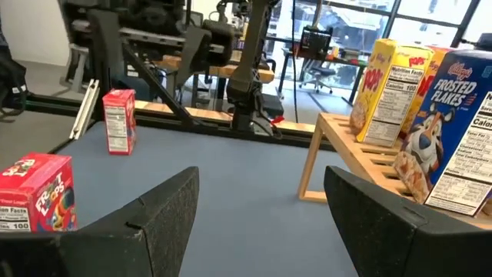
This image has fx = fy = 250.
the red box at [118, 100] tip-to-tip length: 12.9cm
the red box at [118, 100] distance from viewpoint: 46.7cm
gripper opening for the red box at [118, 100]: 5.7cm
